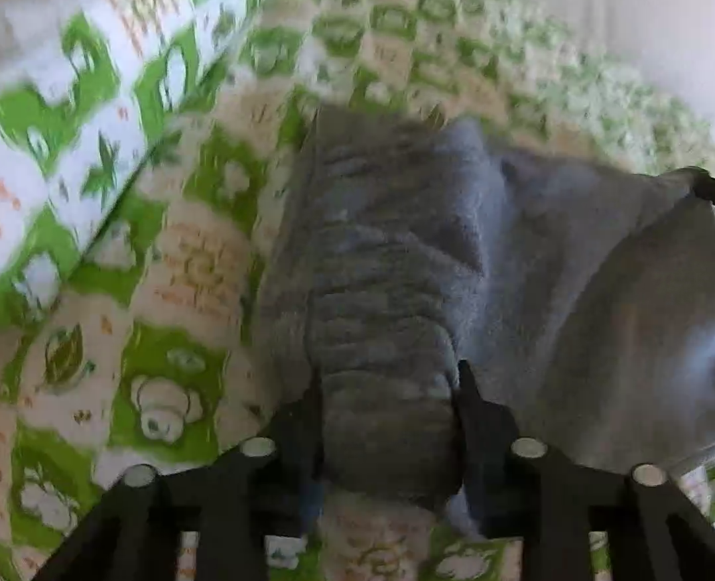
**Question:** The grey pants at <464, 240> — depth?
**Answer:** I'd say 0.131 m.

**Question:** what is distance of the green-and-white patterned bedspread at <186, 339> to the camera
**Answer:** 0.132 m or so.

**Question:** For the spot at <281, 194> and the spot at <281, 436>, which is farther from the camera?
**Answer:** The spot at <281, 194>, by depth.

**Question:** Give the depth of the spot at <570, 192> relative to the camera.
**Answer:** Roughly 0.176 m from the viewpoint.

**Question:** How far away from the viewer does the spot at <221, 410> sit?
**Answer:** Estimated at 0.127 m.

